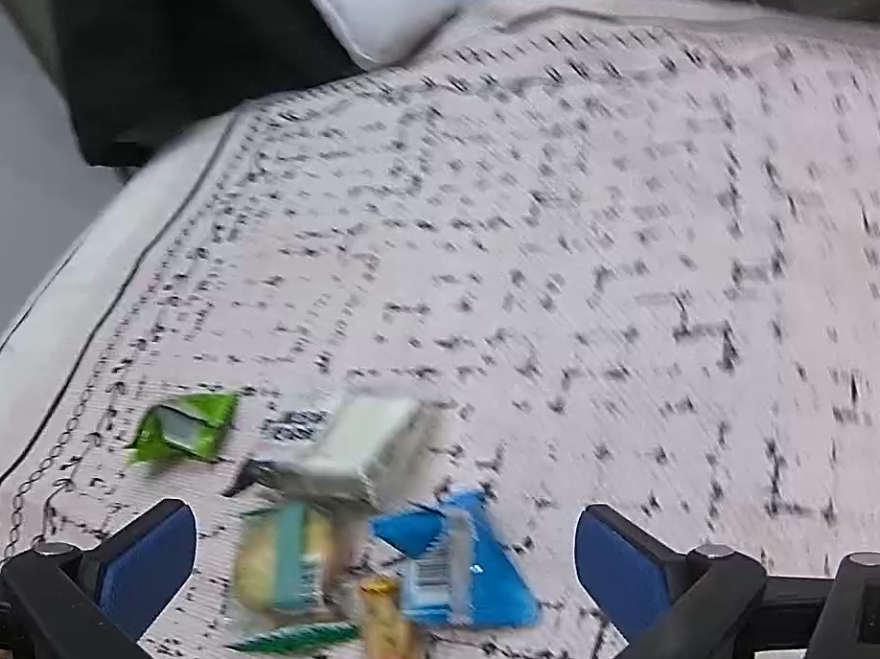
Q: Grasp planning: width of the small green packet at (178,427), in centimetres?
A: 2.9 cm.
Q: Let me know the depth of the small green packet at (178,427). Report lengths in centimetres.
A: 33.9 cm.
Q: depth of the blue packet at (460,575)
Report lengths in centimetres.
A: 21.7 cm.
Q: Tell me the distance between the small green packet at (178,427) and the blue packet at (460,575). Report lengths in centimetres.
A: 17.7 cm.
